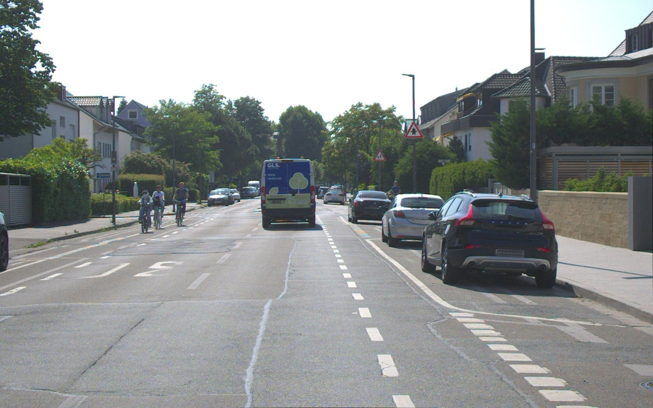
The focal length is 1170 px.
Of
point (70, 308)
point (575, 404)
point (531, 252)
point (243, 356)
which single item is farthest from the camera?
point (531, 252)

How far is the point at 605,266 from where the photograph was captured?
21.7m

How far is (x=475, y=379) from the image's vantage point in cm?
940

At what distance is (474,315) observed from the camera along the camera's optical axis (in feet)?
46.6

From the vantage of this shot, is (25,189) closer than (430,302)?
No

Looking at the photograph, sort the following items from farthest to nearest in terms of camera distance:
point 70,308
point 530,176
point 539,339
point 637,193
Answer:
point 530,176 > point 637,193 > point 70,308 > point 539,339

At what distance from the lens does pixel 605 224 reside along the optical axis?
2876 centimetres

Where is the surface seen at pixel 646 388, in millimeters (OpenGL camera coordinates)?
(2544, -1481, -9206)

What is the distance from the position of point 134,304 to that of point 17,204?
96.9 feet

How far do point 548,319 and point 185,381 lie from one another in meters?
6.11

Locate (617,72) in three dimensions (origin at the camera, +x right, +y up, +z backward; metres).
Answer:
(13.58, 5.88, -54.00)

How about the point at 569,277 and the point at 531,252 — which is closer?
the point at 531,252

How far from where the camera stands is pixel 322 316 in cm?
1372

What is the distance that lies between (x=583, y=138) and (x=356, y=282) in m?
23.2

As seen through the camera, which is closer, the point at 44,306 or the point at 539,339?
the point at 539,339

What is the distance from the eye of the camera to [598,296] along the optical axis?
1692 cm

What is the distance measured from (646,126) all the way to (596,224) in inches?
428

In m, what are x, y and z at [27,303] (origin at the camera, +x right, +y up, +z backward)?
(-4.06, -1.41, -15.96)

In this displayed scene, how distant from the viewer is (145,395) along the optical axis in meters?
8.62

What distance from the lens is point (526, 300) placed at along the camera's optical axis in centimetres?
1646

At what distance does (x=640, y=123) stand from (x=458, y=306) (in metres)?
25.9

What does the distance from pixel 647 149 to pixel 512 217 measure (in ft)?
68.2

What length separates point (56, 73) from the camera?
61.5m
